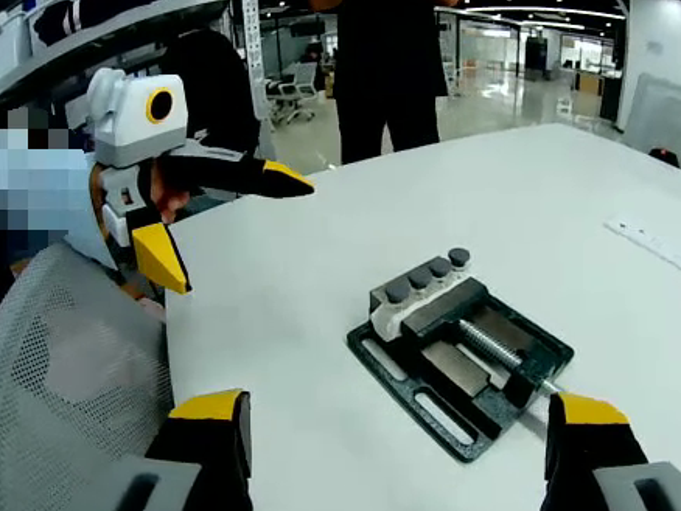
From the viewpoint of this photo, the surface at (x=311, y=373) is 10.3 inches away.
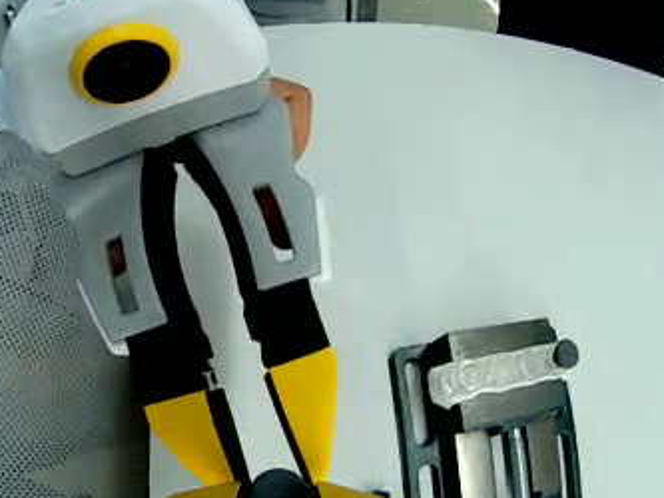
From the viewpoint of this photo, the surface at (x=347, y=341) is 11.5 inches away.
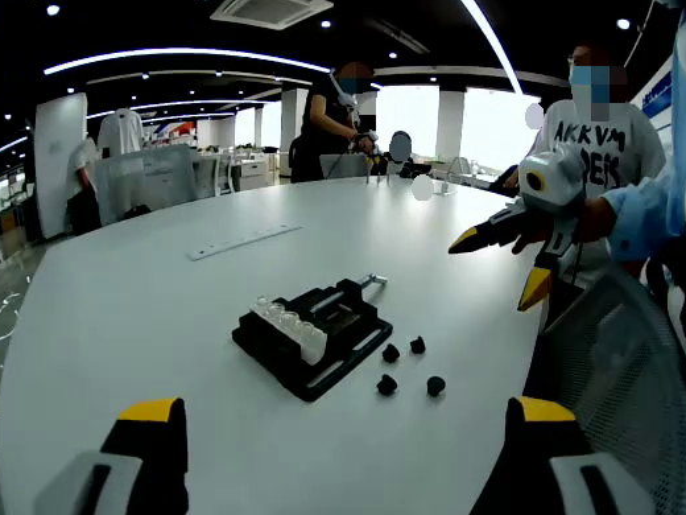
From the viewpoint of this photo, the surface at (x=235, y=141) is 252.1 inches away.
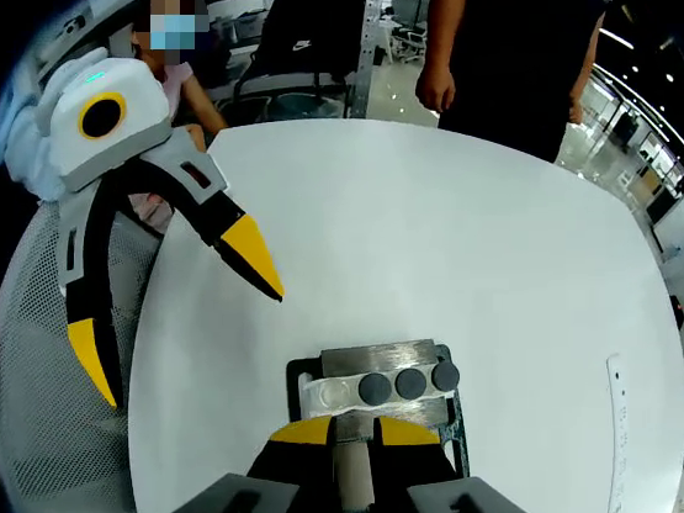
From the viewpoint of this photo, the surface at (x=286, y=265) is 9.8 inches away.
